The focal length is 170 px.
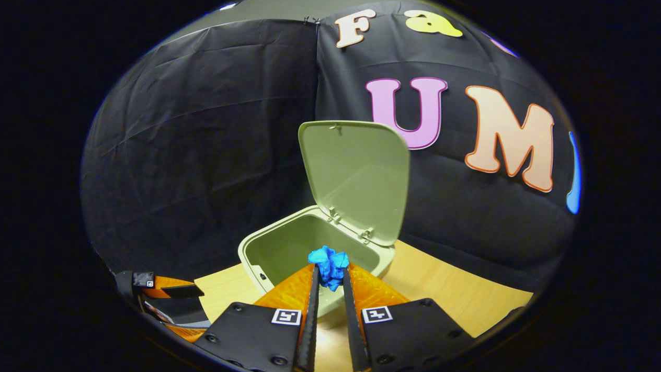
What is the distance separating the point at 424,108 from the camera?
504mm

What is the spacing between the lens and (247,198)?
79.6 cm

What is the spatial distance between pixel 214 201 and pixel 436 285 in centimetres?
99.0

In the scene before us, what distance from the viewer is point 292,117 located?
800 millimetres

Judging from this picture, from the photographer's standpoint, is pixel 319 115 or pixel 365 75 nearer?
pixel 365 75

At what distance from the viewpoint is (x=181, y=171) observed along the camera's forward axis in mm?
547

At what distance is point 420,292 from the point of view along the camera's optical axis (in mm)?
358

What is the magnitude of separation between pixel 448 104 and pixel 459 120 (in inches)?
2.87

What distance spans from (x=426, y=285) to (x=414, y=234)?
0.340 m

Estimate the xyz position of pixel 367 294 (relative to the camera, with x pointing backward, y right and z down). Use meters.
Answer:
(-0.082, 0.023, 0.073)

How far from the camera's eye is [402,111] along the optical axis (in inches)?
22.57

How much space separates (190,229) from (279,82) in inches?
36.87

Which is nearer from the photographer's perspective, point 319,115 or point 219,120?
point 219,120

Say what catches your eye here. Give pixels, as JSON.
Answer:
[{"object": "desk", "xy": [455, 296]}, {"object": "bin", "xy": [267, 248]}, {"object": "paper", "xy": [328, 268]}]

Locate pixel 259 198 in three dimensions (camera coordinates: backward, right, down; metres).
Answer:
(-0.842, -0.367, 0.064)

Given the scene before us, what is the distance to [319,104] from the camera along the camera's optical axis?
82.3cm

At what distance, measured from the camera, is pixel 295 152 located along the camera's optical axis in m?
0.891

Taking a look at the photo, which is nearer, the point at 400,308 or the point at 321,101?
the point at 400,308
